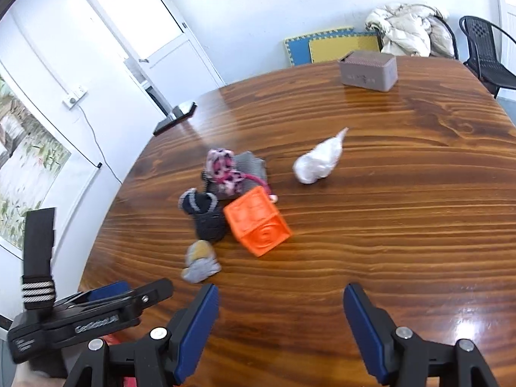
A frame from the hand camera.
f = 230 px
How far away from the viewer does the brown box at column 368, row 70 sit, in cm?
32.0 centimeters
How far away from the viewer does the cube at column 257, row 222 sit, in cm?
23.0 centimeters
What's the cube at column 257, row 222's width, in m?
0.051 meters
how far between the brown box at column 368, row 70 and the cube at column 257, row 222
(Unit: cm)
33.6 centimeters
